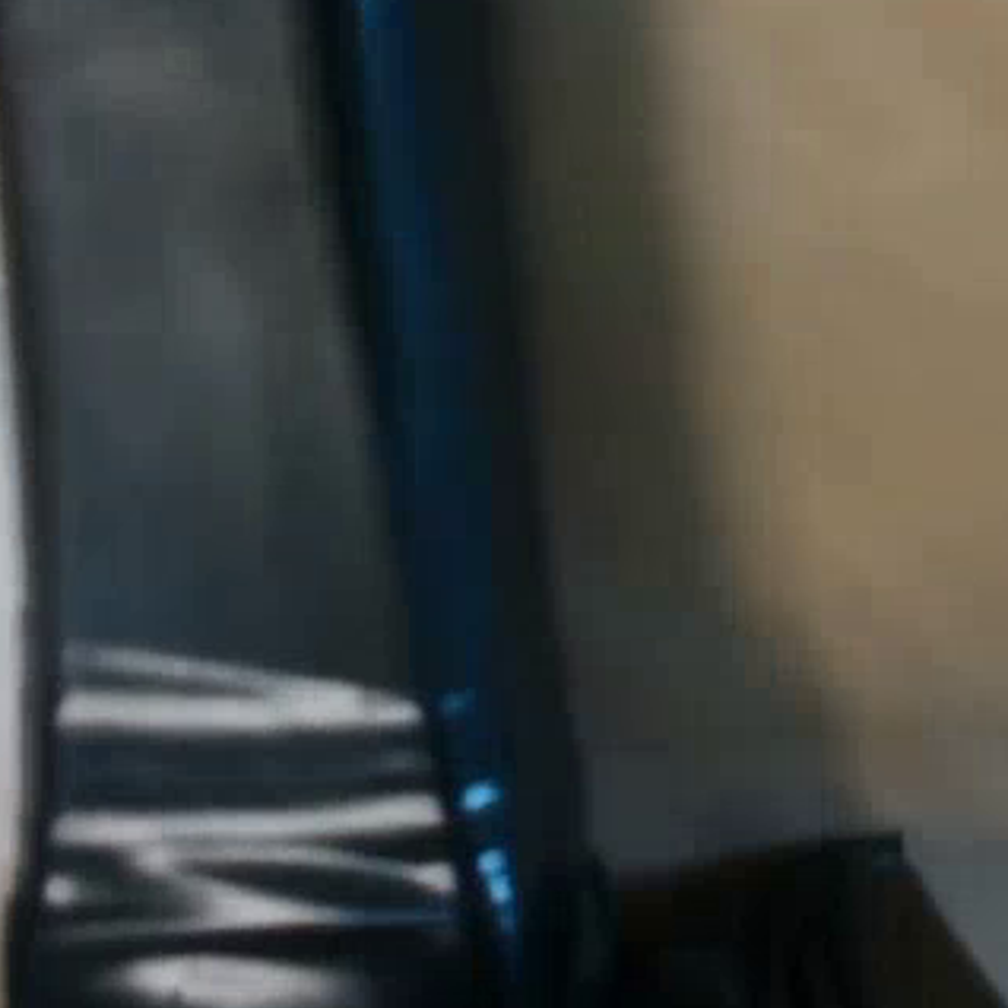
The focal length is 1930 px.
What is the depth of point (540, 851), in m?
0.096
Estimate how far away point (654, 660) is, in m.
0.113
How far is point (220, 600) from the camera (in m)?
0.090
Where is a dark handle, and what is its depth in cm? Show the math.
Location: (245, 568)
Edges: (25, 503), (534, 470)
Span in the image = sqrt((534 - 25)**2 + (503 - 470)**2) = 510 px
Actual span ~ 2.6 cm
Distance from the camera = focal length * actual span / span in the image = 1930 * 2.6 / 510 = 9.8 cm
